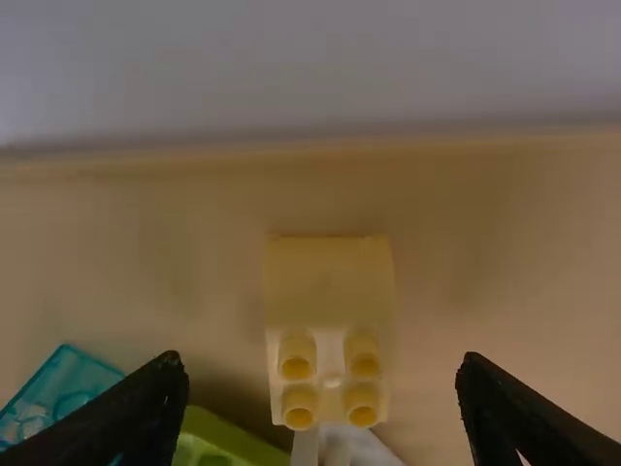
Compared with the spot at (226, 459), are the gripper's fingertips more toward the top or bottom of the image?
top
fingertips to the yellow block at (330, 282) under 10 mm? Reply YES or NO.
NO
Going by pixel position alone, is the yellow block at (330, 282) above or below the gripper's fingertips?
above
